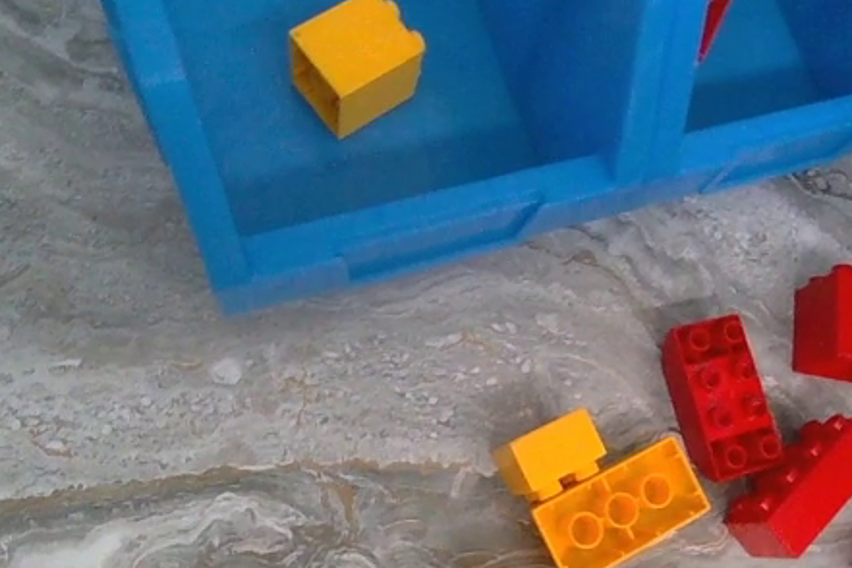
The distance from the yellow lego located at (605, 511) to the blue bin located at (404, 238) is 0.12 m.
Width-wise, the red lego comes in at 0.04 m.
A gripper closing on the yellow lego needs an opening of about 0.03 m.
From the tabletop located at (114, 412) to the red lego located at (721, 395) it is 0.23 m.
The longest side of the red lego is approximately 0.06 m.
The span of the yellow lego along its longest direction is 0.06 m.
